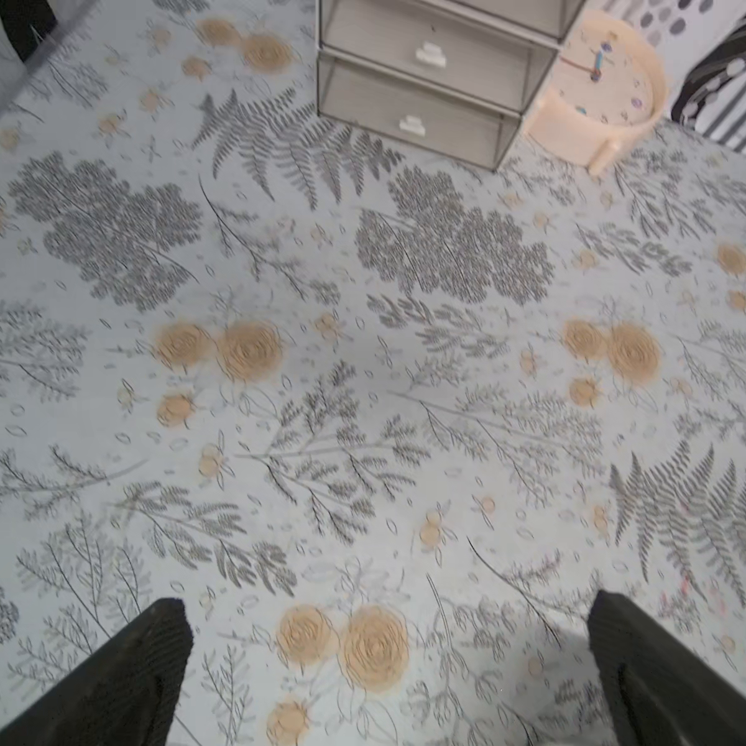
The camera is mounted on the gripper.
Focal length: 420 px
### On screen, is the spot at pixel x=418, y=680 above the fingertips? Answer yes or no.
No

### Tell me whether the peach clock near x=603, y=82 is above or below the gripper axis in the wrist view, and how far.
Up 135 mm

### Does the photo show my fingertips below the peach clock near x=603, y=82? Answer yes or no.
Yes

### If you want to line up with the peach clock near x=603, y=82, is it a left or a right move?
Right

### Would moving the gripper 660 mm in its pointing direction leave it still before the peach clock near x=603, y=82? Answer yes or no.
No

